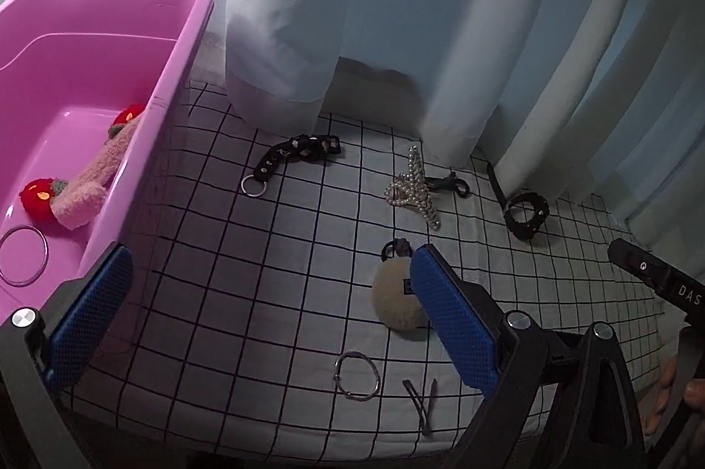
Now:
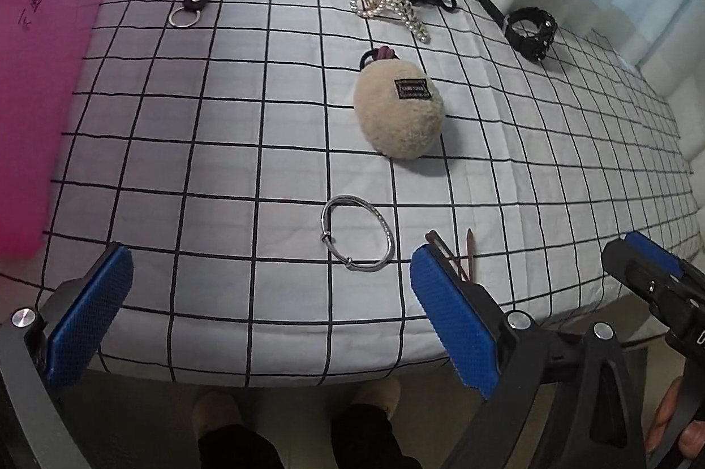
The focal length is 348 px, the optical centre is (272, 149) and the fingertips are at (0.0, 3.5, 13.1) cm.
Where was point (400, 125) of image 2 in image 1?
[400, 311]
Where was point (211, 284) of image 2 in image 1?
[255, 397]
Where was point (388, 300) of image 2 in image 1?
[369, 419]
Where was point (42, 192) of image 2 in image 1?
[133, 312]
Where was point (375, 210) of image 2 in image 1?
[371, 362]
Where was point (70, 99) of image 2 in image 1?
[158, 242]
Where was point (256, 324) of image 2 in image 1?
[281, 426]
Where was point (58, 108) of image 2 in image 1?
[149, 248]
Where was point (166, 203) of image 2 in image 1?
[231, 341]
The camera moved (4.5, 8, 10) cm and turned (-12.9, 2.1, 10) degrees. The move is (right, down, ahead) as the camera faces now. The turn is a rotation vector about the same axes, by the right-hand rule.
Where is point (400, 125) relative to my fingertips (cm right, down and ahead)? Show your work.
Same point in image 1: (400, 311)
Lens distortion: too large to triangulate
Estimated depth: about 21.6 cm
Right of the camera: about 8.4 cm
Down from the camera: about -1.6 cm
Offset = (right, down, depth) - fingertips = (8.4, -1.6, 21.6) - (0.0, 3.5, 13.1) = (8.4, -5.1, 8.5) cm
Between the fingers? no
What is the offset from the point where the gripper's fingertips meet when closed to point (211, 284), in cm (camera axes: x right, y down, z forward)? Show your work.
Same point in image 1: (255, 397)
Lens distortion: too large to triangulate
Estimated depth: about 19.5 cm
Right of the camera: about -3.7 cm
Down from the camera: about 8.1 cm
Offset = (right, down, depth) - fingertips = (-3.7, 8.1, 19.5) - (0.0, 3.5, 13.1) = (-3.7, 4.6, 6.4) cm
Between the fingers? no
